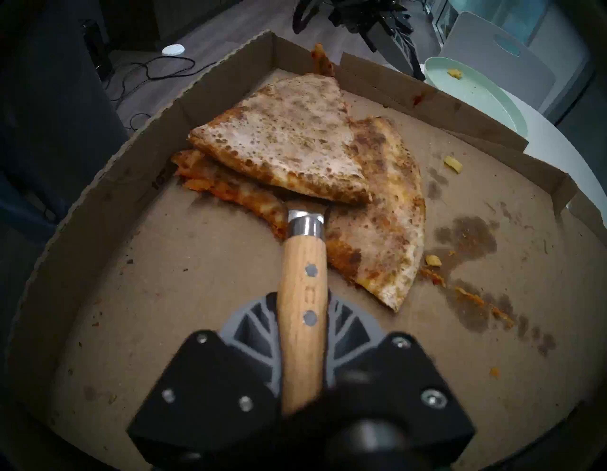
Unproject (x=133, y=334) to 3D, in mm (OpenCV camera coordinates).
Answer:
(-102, 64, 126)

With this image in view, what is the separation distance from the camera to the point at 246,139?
15.7 centimetres

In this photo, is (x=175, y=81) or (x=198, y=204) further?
(x=175, y=81)

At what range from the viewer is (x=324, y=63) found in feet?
0.787

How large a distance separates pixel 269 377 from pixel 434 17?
4703 mm

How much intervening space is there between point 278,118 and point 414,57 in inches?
8.33

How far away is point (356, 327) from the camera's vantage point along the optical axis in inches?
3.30

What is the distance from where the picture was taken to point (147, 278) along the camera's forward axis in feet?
0.466

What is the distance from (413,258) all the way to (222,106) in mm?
209

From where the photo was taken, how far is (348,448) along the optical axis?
1.52 inches

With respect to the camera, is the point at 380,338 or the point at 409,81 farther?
the point at 409,81

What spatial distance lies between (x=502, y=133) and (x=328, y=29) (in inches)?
100.53

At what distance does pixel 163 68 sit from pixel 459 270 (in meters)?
2.037

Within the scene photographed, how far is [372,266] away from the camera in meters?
0.150

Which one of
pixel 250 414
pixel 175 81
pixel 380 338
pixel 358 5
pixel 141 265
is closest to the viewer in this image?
pixel 250 414

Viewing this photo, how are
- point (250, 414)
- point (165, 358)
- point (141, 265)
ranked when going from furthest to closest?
1. point (141, 265)
2. point (165, 358)
3. point (250, 414)

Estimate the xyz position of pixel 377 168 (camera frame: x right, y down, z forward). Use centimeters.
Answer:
(6.3, -5.0, 18.3)

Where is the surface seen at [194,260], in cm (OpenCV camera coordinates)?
(-7.1, 2.0, 15.2)

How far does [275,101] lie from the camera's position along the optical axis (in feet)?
0.605

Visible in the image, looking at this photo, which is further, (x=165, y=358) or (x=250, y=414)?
(x=165, y=358)

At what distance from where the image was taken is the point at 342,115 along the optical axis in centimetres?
19.2

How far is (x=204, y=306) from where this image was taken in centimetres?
14.0

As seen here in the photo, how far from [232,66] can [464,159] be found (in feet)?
0.847
